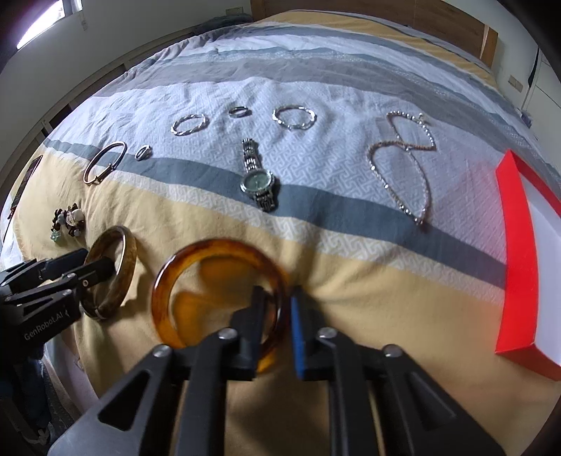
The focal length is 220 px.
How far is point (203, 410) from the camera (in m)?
0.040
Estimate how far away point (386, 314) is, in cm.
9.0
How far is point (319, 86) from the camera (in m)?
0.215
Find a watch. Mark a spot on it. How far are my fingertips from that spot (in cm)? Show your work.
Where the fingertips would meet: pixel (279, 295), depth: about 12.9 cm
Watch: pixel (258, 182), depth: about 13.9 cm
Forward = object depth - fingertip depth = 13.9 - 12.9 = 1.0 cm
Right of the fingertips: about -1.4 cm
Down from the fingertips: about -7.2 cm
Total distance = sqrt(forward^2 + right^2 + down^2) = sqrt(1.0^2 + (-1.4)^2 + (-7.2)^2) = 7.4 cm
